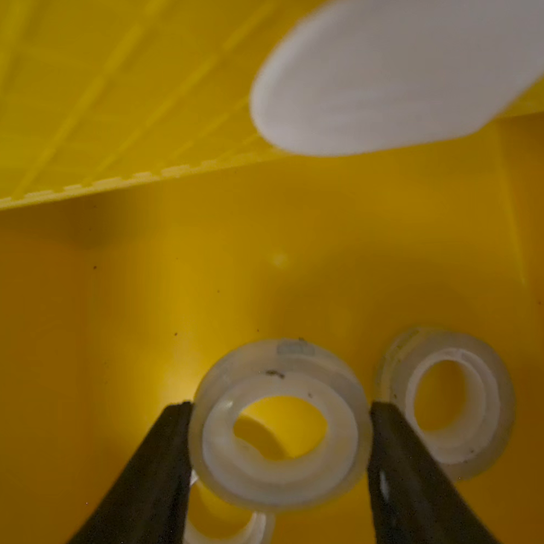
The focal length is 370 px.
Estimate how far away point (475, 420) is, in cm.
13.3
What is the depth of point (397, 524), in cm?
7.8
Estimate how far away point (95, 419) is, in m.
0.137
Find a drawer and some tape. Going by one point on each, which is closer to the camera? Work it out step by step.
Drawer: at (310, 258), depth ≈ 14.8 cm
Tape: at (276, 369), depth ≈ 8.9 cm
Comparison: 8.9 < 14.8
Closer to the camera: tape
